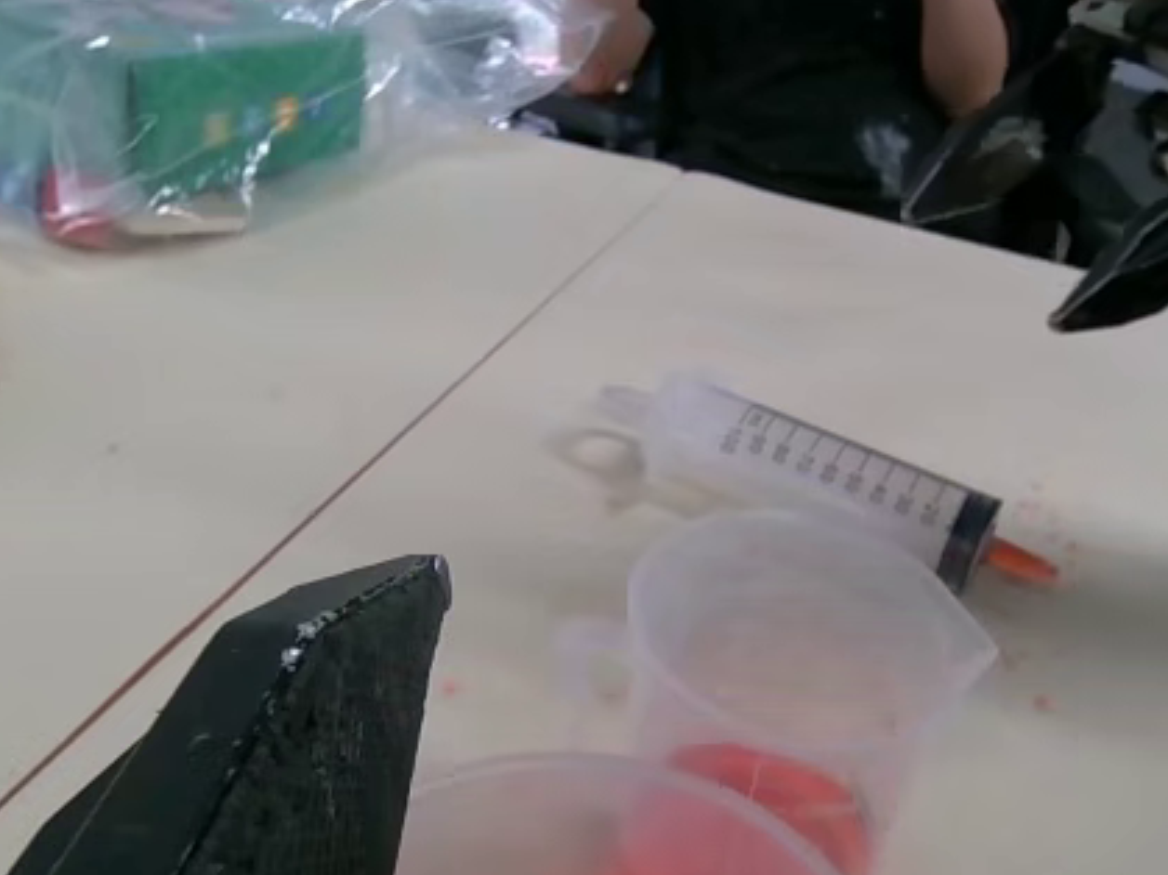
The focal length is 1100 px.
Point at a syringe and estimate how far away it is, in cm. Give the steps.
Pixel: (712, 438)
Endpoints: (602, 401), (1055, 567)
Apparent size = √((1055 − 602)² + (567 − 401)²) = 482 px
True size ≈ 18.5 cm
Depth = focal length × true size ÷ apparent size = 1100 × 18.5 ÷ 482 = 42.2 cm
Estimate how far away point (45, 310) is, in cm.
43.1
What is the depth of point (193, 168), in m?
0.492
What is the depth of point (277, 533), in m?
0.345
